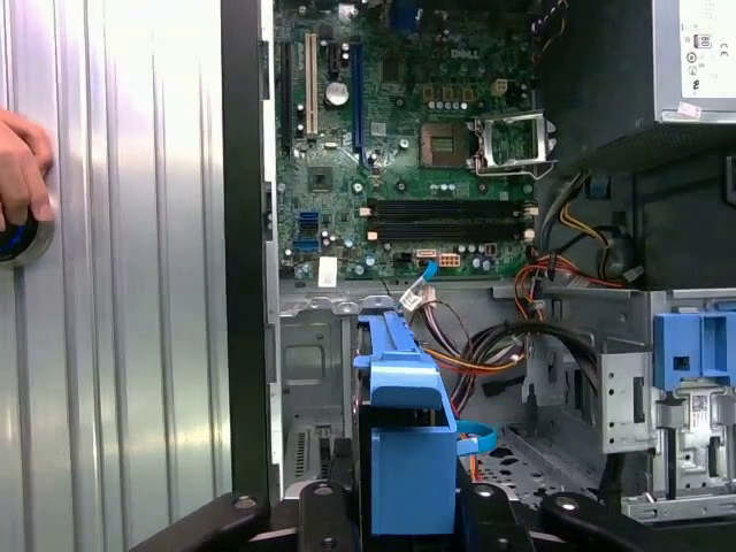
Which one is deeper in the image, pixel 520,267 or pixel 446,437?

pixel 520,267

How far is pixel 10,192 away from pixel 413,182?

31.7 centimeters

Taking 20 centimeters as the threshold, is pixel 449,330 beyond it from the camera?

yep

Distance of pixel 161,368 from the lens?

39.9 centimeters

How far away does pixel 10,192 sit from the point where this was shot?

33.8 centimeters

